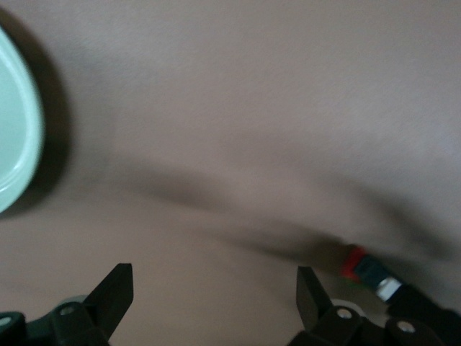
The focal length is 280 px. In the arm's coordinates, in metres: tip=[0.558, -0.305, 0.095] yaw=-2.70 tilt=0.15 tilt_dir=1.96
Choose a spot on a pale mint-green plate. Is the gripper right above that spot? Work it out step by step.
Pale mint-green plate: pixel (21, 114)
Going straight down, the gripper lands at: (222, 218)
Gap right in the image ≈ -0.165 m
Gap up in the image ≈ 0.098 m
Image right, in the arm's axes = (cos(yaw), sin(yaw)) = (cos(-2.70), sin(-2.70)) = (-0.904, -0.427)
Image up, in the arm's axes = (-sin(yaw), cos(yaw)) = (0.427, -0.904)
Move = gap right × image right + gap up × image up = -0.165 × (-0.904, -0.427) + 0.098 × (0.427, -0.904) = (0.191, -0.018) m
Target = tip + move = (0.558, -0.305) + (0.191, -0.018) = (0.749, -0.323) m
Distance to move = √(0.191² + (-0.018)²) = 0.192 m
Lined up (within 0.02 m)? 0.192 ≥ 0.02, so no
